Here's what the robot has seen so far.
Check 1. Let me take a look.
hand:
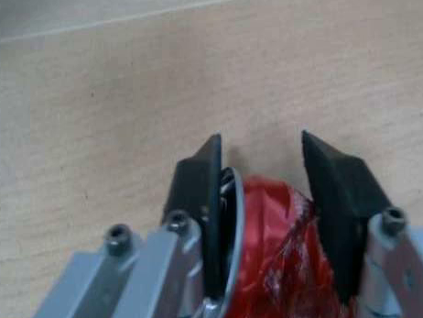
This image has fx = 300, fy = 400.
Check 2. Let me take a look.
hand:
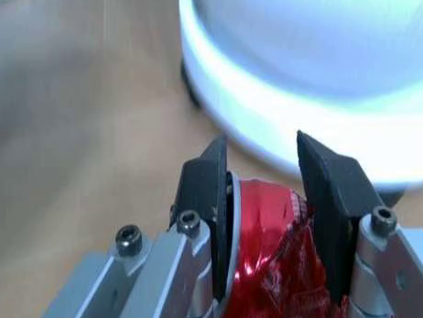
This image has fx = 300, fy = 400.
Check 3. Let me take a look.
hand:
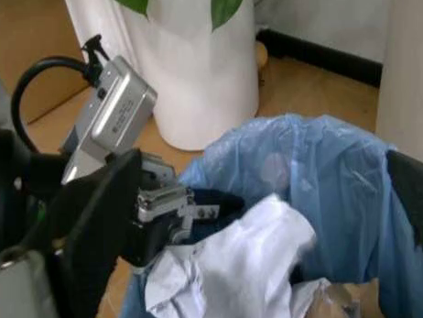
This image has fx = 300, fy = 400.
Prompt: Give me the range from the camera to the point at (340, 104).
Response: About 877 mm.

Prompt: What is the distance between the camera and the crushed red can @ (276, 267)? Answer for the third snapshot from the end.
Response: About 108 mm.

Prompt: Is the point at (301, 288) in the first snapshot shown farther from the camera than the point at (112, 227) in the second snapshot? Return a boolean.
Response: False

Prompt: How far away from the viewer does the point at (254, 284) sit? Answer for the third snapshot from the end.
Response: About 106 mm.

